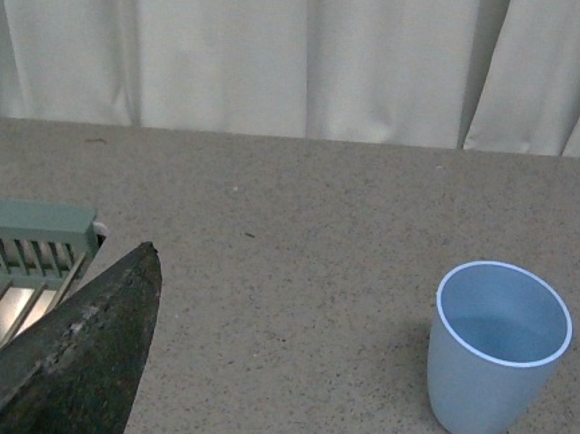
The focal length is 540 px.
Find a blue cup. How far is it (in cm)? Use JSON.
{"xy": [501, 324], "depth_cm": 36.3}
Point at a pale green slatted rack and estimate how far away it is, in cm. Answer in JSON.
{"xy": [4, 244], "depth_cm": 48.1}
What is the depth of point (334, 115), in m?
0.647
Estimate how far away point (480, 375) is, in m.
0.297
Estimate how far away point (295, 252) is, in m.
0.491
